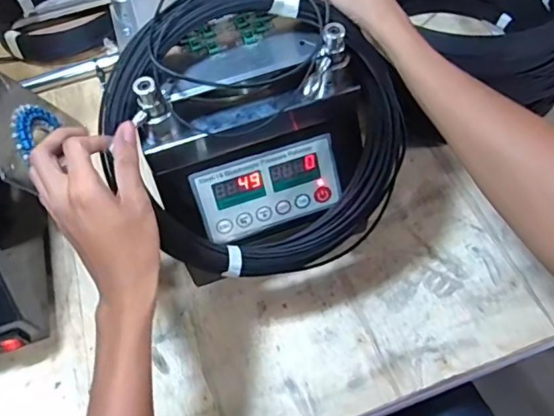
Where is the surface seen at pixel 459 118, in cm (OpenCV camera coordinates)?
(14.1, -7.2, 40.2)

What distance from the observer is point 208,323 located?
2.117 feet

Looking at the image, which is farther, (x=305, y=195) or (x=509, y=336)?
(x=509, y=336)

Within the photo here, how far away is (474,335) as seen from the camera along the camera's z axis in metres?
0.628

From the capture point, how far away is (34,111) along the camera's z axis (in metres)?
0.655

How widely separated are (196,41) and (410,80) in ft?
0.664

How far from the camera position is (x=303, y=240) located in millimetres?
562

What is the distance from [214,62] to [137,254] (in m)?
0.187

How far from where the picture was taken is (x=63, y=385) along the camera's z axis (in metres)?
0.618

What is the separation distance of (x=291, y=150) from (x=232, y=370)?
0.267 meters

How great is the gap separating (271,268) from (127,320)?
17.3cm

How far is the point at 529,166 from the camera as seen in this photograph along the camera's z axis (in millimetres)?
370

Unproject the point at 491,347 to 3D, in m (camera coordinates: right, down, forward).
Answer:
(0.240, 0.150, 0.628)

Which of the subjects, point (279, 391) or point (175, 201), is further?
point (279, 391)

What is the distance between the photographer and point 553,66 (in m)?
0.638

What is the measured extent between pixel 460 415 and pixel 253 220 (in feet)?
1.126

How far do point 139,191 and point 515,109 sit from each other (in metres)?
0.301

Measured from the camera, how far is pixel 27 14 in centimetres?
93.1

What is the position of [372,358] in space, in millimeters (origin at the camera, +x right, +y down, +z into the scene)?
(106, 163, 621)

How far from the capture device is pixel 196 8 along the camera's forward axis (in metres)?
0.431

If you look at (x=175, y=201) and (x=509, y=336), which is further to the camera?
(x=509, y=336)
